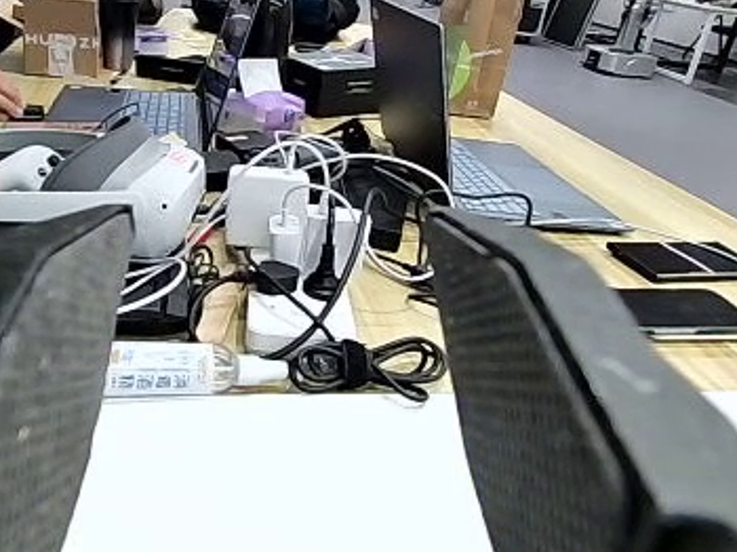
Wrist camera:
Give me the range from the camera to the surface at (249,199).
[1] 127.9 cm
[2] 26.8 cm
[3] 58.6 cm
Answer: 3
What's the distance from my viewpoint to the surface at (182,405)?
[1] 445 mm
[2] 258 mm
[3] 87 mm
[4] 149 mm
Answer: 1
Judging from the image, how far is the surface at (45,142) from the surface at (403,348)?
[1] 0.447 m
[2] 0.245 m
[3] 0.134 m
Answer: 1
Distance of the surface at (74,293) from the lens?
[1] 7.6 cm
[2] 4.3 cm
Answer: 1
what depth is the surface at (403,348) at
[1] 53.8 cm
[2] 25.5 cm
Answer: 1
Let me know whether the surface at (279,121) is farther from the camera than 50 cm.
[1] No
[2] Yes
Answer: 2
